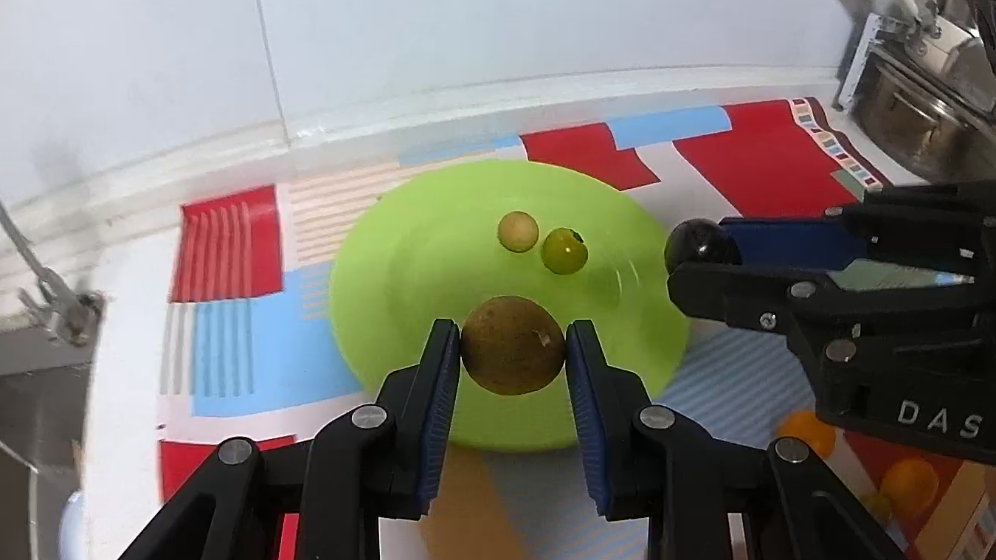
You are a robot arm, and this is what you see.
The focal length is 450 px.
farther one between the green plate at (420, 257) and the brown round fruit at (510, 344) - the green plate
